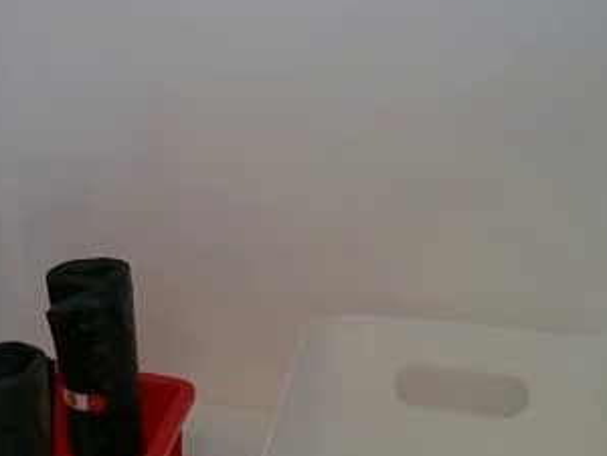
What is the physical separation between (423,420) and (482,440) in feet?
0.12

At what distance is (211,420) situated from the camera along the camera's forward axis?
23.35 inches

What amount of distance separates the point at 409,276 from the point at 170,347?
0.19 m

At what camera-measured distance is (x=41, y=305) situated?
61.3cm

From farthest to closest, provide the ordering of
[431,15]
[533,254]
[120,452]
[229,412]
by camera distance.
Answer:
[229,412] > [533,254] > [431,15] > [120,452]

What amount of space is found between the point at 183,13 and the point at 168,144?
89 mm

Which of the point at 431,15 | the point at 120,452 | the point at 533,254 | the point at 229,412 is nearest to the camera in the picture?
the point at 120,452

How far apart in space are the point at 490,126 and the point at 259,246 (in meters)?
0.17

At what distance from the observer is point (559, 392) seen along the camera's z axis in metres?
0.49

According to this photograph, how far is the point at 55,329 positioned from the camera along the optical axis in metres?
0.42

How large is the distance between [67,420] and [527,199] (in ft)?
1.04

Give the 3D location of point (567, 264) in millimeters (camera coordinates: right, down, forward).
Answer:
(167, 24, 543)

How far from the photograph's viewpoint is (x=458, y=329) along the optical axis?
1.640ft

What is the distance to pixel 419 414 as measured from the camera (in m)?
0.51

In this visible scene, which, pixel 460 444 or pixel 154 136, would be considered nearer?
pixel 460 444

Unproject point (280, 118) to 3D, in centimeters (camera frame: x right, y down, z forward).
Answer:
(-1.7, -7.2, 53.6)

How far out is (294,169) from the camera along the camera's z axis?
1.794ft

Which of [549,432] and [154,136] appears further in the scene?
[154,136]

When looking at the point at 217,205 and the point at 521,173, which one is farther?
the point at 217,205

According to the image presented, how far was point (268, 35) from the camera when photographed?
519 millimetres

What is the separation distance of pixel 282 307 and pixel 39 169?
0.676ft

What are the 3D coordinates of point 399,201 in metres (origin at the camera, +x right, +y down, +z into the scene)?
(0.061, -0.017, 0.545)

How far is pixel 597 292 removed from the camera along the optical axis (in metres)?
0.55
